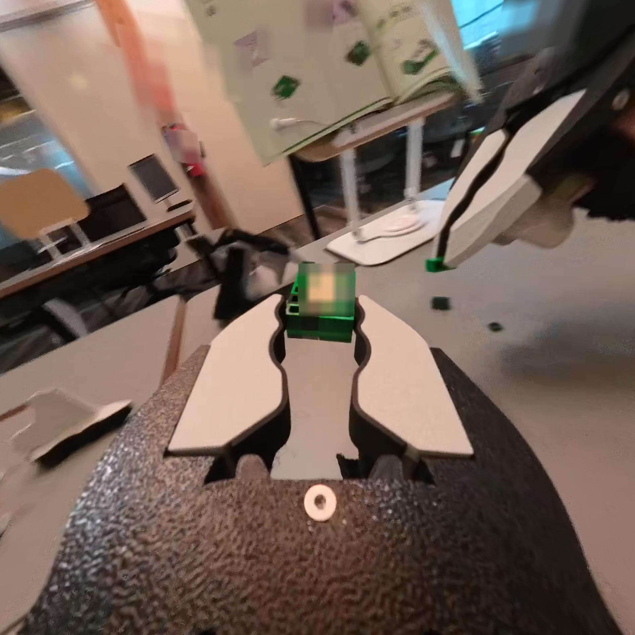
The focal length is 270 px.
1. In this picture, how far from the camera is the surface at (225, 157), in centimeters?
320.5 cm from the camera.
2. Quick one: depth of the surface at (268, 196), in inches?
Maybe 140.3 in.
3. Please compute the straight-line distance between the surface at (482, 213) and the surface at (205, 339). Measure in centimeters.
That's roughly 34.1 cm.
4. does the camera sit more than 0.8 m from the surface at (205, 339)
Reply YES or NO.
NO.
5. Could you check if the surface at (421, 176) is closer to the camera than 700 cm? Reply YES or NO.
YES.
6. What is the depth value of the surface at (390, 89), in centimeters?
The camera is 33.1 cm from the surface at (390, 89).
